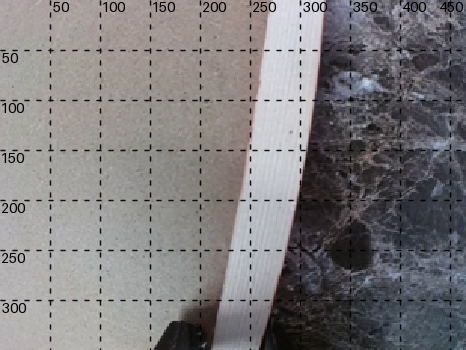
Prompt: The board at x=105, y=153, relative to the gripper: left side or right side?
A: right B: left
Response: B

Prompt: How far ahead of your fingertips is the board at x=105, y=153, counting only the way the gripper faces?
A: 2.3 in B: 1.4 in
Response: B

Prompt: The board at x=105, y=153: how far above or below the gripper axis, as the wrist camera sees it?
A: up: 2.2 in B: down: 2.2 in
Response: A

